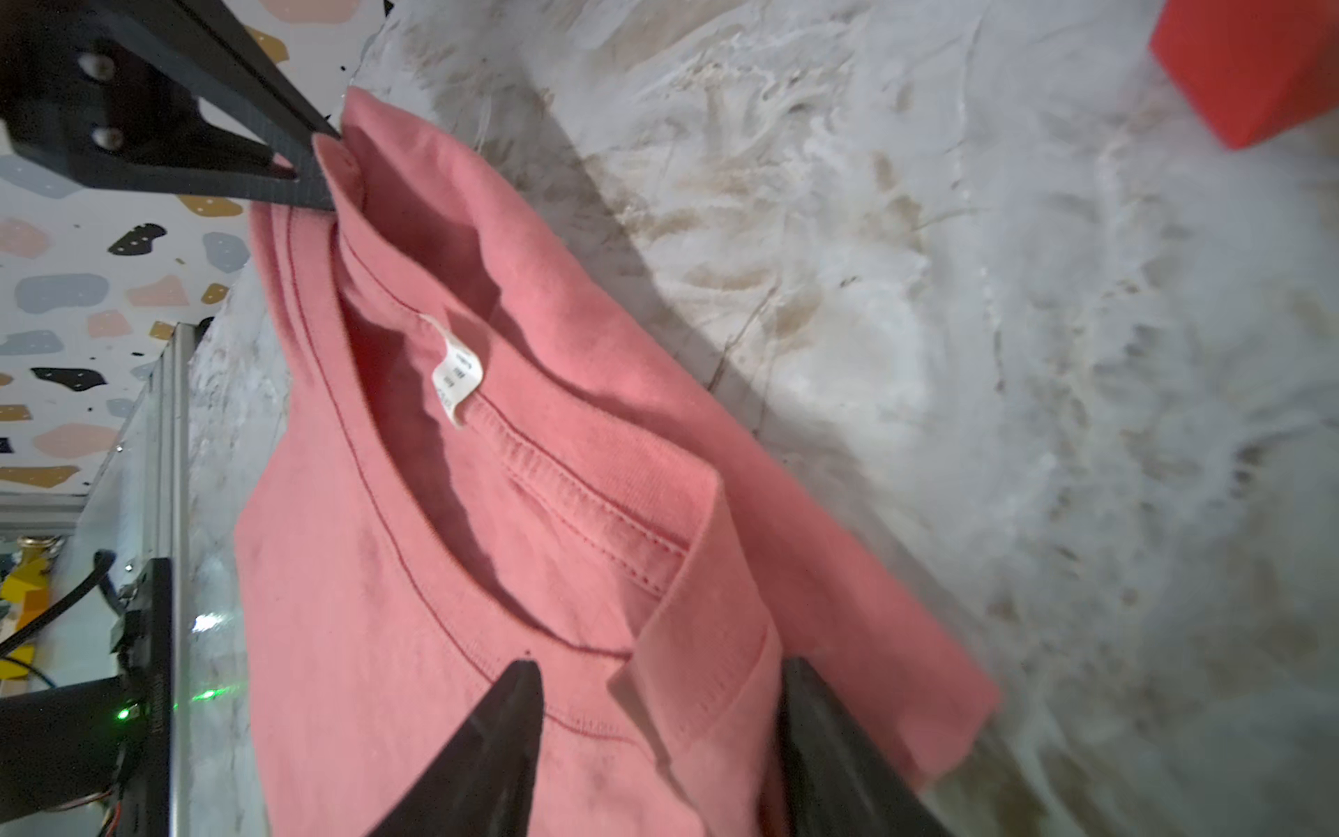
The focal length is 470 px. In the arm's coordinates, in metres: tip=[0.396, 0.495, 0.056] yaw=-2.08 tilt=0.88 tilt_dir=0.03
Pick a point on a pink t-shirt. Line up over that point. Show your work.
Pink t-shirt: at (593, 533)
Where the gripper would land: (725, 654)
Gap right in the picture ≈ -0.029 m
Gap up in the picture ≈ 0.028 m
Picture right, in the arm's axes = (cos(yaw), sin(yaw)) = (cos(-2.08), sin(-2.08)) = (-0.487, -0.873)
Picture up, in the arm's axes = (-sin(yaw), cos(yaw)) = (0.873, -0.487)
Move = gap right × picture right + gap up × picture up = -0.029 × (-0.487, -0.873) + 0.028 × (0.873, -0.487) = (0.039, 0.012) m
Goal = tip + move = (0.396, 0.495) + (0.039, 0.012) = (0.435, 0.507) m
Distance to move = √(0.039² + 0.012²) = 0.041 m
Lined up before the move (within 0.02 m)? 0.041 ≥ 0.02, so no
